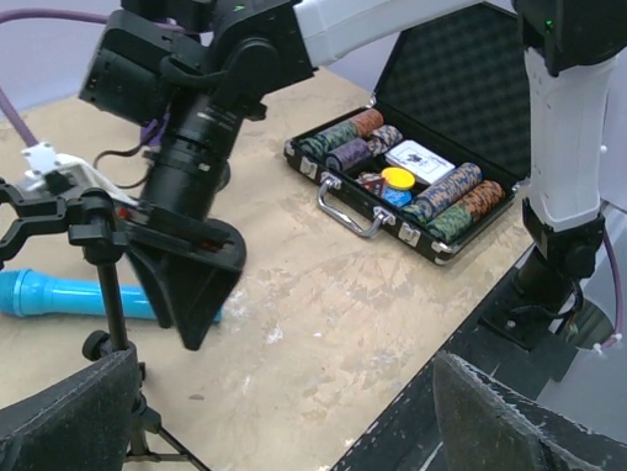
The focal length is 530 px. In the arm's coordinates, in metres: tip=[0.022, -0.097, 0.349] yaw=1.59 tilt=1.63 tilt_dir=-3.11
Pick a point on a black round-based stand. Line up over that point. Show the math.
Black round-based stand: pixel (104, 225)
Where the gripper would land: below the picture
Error right in the picture ≈ -0.086 m
Error up in the picture ≈ 0.108 m
Picture right, in the arm's axes = (cos(yaw), sin(yaw)) = (cos(1.59), sin(1.59)) = (-0.019, 1.000)
Picture up, in the arm's axes = (-sin(yaw), cos(yaw)) = (-1.000, -0.019)
Move = error right · picture right + error up · picture up = -0.086 · (-0.019, 1.000) + 0.108 · (-1.000, -0.019) = (-0.106, -0.088) m
Target = tip + move = (0.022, -0.097) + (-0.106, -0.088) = (-0.084, -0.185) m
Length of the move = √((-0.106)² + (-0.088)²) = 0.138 m
Lined up to begin with (within 0.02 m)? 0.138 ≥ 0.02, so no
